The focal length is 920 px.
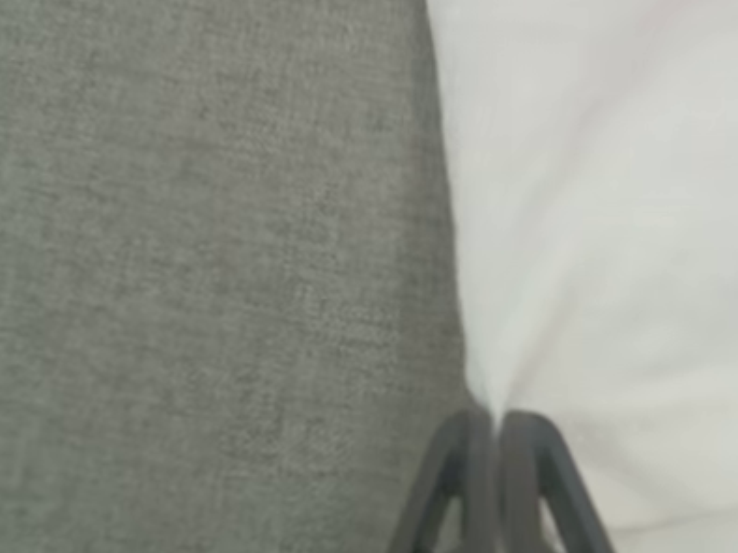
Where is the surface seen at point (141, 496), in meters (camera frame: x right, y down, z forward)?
(-0.032, 0.031, 0.129)

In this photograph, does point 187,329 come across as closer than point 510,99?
Yes

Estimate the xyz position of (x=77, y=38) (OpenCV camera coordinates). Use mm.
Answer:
(-47, -38, 160)

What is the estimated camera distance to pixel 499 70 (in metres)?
0.166

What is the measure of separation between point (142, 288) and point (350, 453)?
40mm

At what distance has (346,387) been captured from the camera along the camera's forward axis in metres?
0.139

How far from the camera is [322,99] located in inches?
6.32

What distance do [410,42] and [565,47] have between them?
1.10 inches

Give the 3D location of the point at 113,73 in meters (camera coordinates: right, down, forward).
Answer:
(-0.041, -0.032, 0.158)

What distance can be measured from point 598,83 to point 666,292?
4.2 centimetres

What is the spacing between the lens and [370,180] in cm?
15.5

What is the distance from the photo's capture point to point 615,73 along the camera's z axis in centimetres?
16.6

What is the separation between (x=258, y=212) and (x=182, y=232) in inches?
0.48

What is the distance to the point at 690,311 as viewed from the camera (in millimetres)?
145

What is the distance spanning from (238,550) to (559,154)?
0.084 m

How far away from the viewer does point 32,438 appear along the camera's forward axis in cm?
13.1

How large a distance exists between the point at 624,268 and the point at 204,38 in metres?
0.080

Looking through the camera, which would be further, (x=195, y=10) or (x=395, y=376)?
(x=195, y=10)

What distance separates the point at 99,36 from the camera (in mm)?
161

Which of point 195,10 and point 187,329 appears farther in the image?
point 195,10

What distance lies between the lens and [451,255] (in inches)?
5.97
